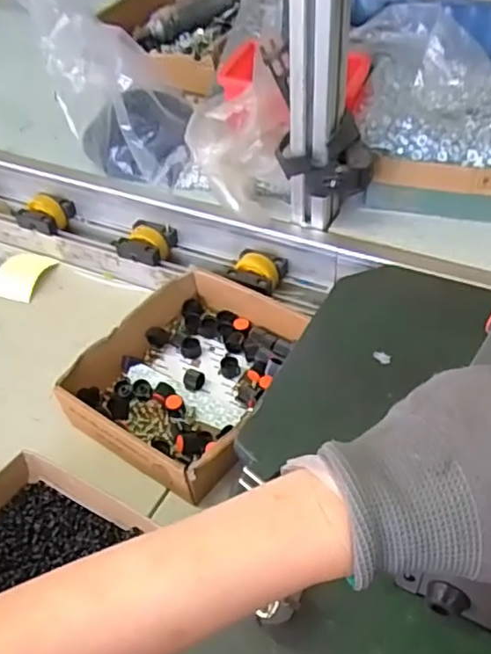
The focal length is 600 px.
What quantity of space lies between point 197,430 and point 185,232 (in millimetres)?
269

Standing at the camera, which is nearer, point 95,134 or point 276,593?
point 276,593

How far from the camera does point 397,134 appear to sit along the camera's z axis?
66.4 centimetres

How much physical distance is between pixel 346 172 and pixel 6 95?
663mm

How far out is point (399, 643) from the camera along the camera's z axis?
34.1cm

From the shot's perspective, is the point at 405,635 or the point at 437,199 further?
the point at 437,199

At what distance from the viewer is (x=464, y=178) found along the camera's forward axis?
2.106ft

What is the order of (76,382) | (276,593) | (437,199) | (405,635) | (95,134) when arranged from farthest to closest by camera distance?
(95,134) > (437,199) > (76,382) > (405,635) > (276,593)

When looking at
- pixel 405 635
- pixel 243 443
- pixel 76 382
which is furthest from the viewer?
pixel 76 382

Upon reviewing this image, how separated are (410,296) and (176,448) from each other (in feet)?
0.892

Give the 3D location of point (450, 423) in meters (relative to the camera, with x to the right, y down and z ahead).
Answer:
(0.076, 0.036, 0.221)

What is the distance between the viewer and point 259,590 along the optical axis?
0.203 meters

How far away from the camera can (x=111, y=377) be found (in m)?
0.628

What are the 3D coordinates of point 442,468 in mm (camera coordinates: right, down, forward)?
(71, 51, 211)

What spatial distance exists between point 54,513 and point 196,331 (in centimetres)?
25.6

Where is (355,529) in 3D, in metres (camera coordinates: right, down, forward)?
(0.039, 0.072, 0.205)

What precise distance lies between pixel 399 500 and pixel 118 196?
653 millimetres

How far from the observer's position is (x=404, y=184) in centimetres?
65.9

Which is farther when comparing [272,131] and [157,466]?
[272,131]

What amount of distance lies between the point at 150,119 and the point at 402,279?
330mm

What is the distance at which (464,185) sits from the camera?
2.111 ft

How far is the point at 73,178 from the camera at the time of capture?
0.817 meters

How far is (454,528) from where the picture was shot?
0.671 feet
